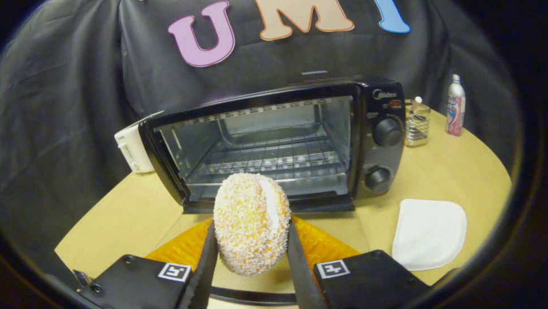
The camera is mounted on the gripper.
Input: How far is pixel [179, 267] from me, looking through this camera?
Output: 6.3 centimetres
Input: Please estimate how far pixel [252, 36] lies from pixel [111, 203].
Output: 80.6 centimetres
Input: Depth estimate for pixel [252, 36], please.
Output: 55.4 centimetres
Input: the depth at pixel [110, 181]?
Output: 63.0 centimetres
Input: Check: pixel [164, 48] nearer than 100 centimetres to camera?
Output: yes
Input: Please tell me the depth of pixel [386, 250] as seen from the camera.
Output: 18.1 centimetres
